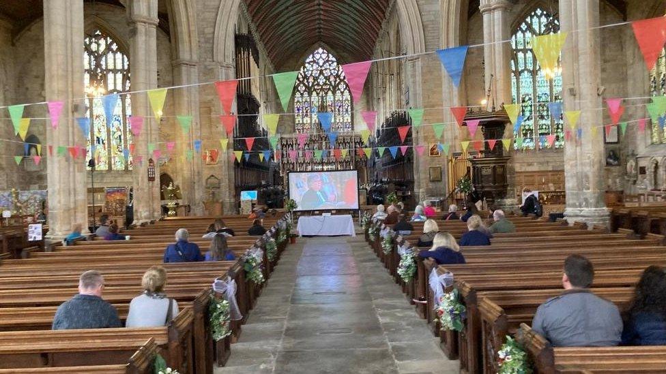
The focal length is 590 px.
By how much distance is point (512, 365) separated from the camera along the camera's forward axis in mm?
3391

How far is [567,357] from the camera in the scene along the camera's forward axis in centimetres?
315

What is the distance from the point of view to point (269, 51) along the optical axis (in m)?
44.3

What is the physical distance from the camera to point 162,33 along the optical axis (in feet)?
93.5

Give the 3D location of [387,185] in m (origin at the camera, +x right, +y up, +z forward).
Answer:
(2.75, 0.07, 29.75)

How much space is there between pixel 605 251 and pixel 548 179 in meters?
19.7

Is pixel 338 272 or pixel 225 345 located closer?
pixel 225 345

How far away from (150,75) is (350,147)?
1045 inches

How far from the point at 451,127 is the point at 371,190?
11.9 meters

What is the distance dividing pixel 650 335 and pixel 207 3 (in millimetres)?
23648

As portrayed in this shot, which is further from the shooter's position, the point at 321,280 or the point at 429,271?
the point at 321,280

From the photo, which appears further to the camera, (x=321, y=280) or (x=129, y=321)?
(x=321, y=280)

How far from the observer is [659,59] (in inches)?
936

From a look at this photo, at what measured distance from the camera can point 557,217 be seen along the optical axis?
1387 centimetres

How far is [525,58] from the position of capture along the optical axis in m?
27.1

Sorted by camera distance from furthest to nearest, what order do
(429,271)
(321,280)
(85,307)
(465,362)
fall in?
1. (321,280)
2. (429,271)
3. (465,362)
4. (85,307)

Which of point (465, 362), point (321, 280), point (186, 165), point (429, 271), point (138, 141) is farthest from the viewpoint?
point (186, 165)

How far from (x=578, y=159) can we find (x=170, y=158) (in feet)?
60.7

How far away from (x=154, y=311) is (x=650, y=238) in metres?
7.46

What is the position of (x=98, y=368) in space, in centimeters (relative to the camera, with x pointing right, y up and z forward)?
(-118, -92, 297)

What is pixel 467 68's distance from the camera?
2558cm

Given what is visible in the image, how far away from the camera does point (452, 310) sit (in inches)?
200

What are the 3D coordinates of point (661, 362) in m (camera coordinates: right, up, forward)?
(1.70, -0.91, 3.04)
